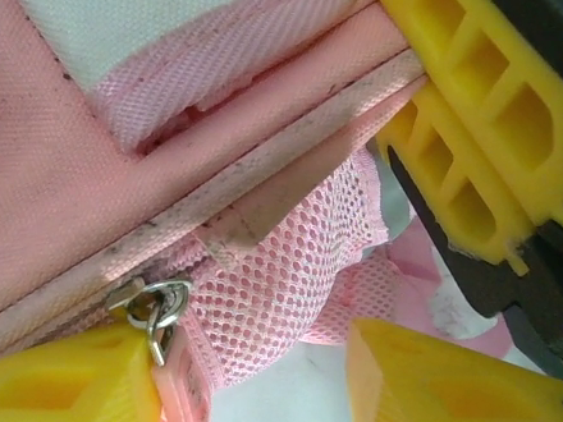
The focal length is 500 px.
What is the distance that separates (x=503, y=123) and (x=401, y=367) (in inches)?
1.45

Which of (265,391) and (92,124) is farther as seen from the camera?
(265,391)

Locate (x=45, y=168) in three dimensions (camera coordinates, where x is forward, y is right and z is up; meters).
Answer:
(0.078, -0.038, 0.007)

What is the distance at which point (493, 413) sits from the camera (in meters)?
0.070

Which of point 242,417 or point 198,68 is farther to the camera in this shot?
point 242,417

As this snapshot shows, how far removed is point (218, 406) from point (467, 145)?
169 millimetres

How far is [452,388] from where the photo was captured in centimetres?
7.3

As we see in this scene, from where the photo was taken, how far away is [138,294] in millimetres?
84

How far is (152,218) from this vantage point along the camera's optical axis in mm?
78

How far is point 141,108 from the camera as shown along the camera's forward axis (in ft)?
0.244

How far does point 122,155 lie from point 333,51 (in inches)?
1.52

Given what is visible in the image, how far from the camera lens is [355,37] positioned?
8.4cm

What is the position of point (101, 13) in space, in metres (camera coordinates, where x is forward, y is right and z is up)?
(0.075, -0.028, 0.031)

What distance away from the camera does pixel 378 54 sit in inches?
3.29

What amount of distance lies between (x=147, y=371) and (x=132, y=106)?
4.4cm

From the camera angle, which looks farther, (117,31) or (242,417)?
(242,417)

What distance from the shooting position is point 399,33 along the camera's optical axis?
0.275 feet

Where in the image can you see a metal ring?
(154, 306)
